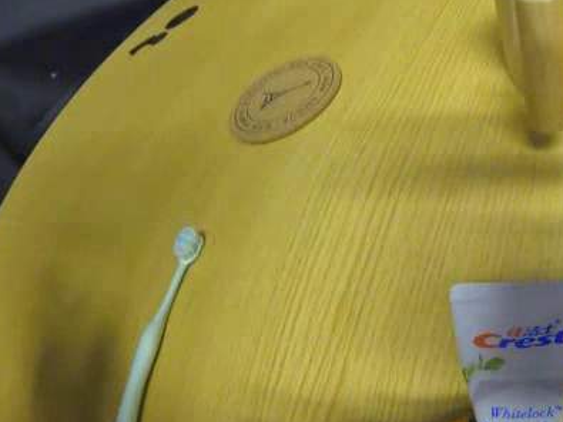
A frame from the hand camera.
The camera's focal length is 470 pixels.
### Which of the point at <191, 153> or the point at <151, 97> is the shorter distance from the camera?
The point at <191, 153>

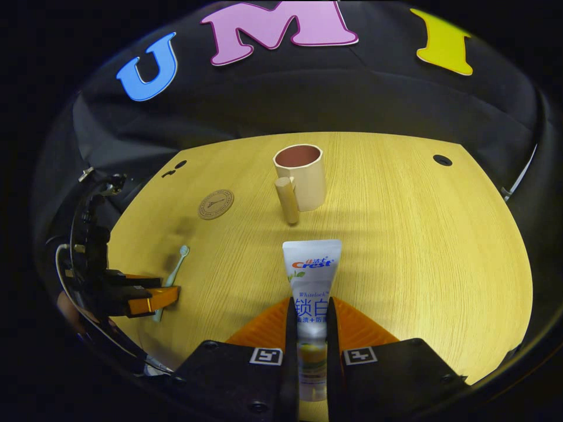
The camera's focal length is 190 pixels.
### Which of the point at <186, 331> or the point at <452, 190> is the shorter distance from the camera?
The point at <186, 331>

